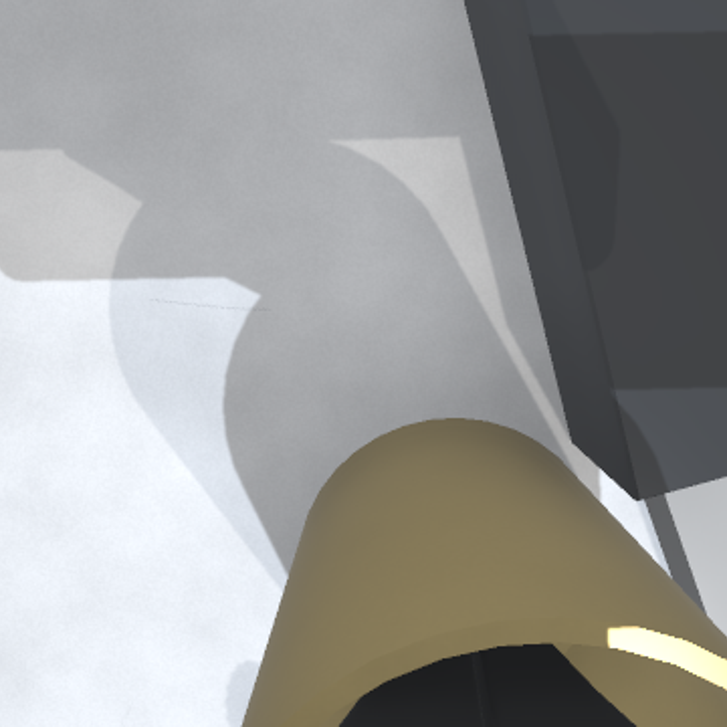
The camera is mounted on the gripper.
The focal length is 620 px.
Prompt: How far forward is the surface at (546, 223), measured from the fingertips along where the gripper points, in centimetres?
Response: 1.8

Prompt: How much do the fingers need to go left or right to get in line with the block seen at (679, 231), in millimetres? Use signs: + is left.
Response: -39

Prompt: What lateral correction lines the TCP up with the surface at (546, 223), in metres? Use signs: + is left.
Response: -0.019

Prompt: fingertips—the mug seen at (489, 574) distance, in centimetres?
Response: 4.2

